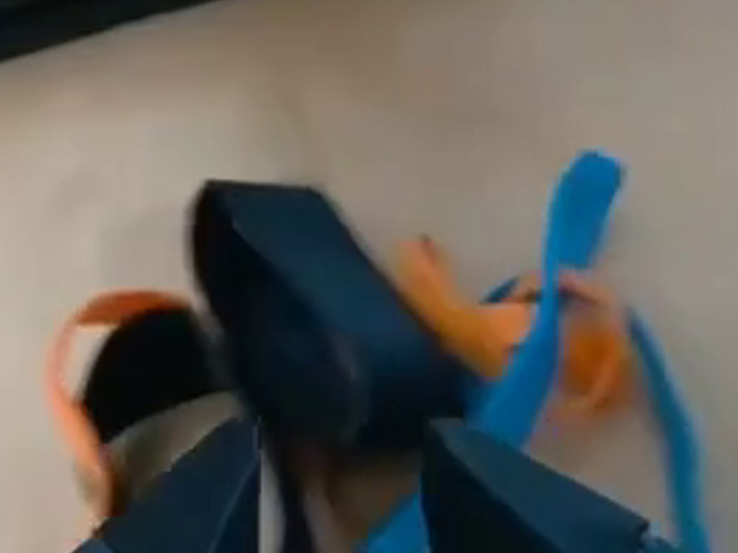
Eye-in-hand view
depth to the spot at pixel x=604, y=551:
7.3 centimetres
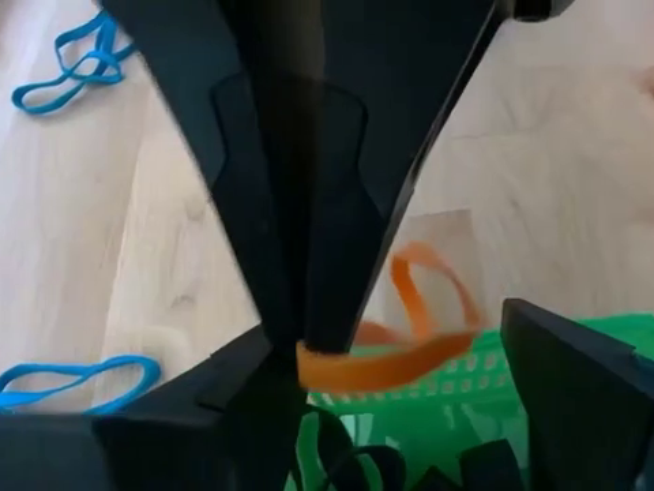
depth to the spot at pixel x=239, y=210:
6.3 centimetres
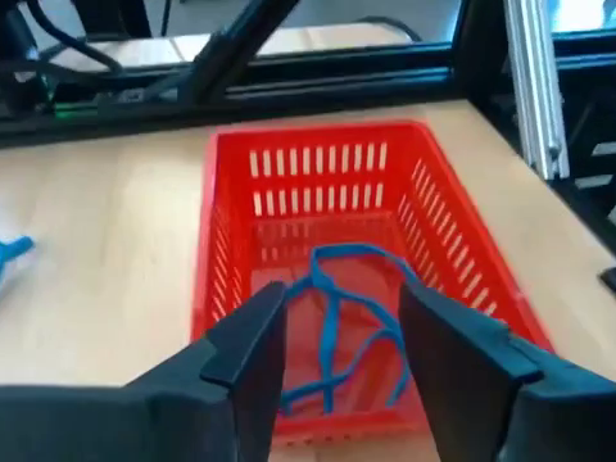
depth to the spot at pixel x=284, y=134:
21.5 centimetres
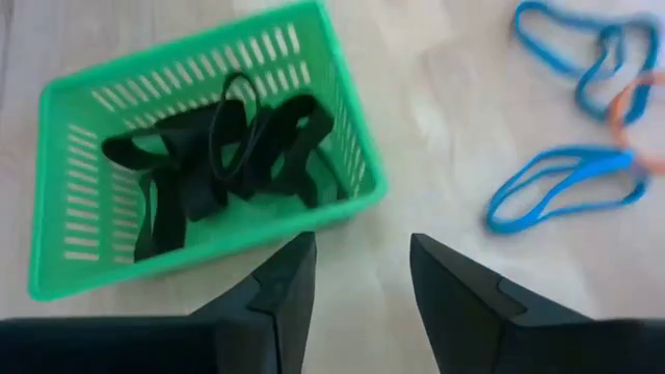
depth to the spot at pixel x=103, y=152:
18.8 centimetres
